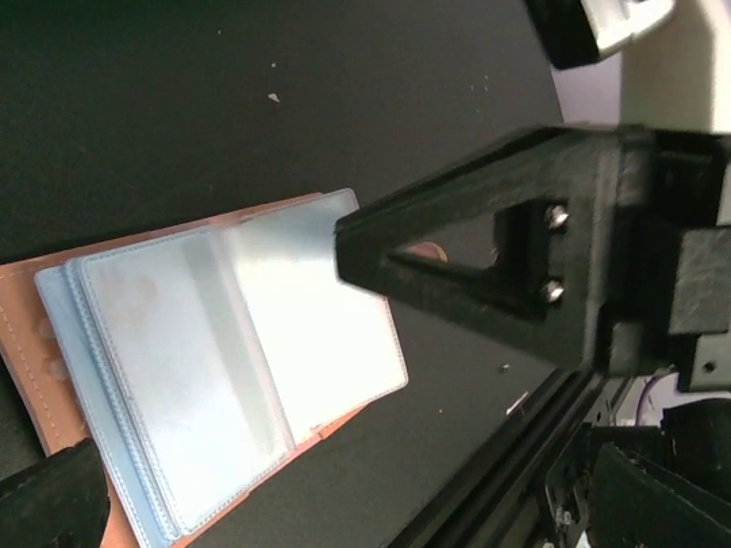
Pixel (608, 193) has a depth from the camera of 5.4 in.
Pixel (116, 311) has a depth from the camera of 6.3 in.
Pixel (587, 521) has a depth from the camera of 16.9 in.
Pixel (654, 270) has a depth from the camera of 5.3 in.
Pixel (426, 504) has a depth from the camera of 11.4 in.
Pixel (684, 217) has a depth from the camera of 5.2 in.
